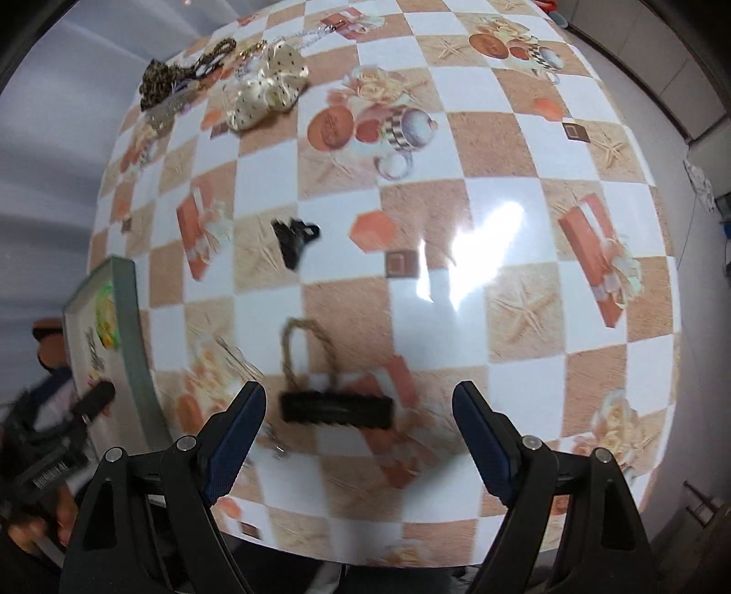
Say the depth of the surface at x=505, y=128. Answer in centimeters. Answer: About 17.0 centimeters from the camera.
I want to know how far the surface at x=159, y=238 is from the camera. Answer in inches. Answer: The depth is 9.7 inches.
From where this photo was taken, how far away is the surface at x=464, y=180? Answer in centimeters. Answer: It's about 17.9 centimeters away.
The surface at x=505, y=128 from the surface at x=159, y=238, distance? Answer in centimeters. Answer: Roughly 35.3 centimeters in a straight line.
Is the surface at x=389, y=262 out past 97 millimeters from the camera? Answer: yep
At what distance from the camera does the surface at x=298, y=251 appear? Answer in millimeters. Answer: It's roughly 199 millimeters from the lens.
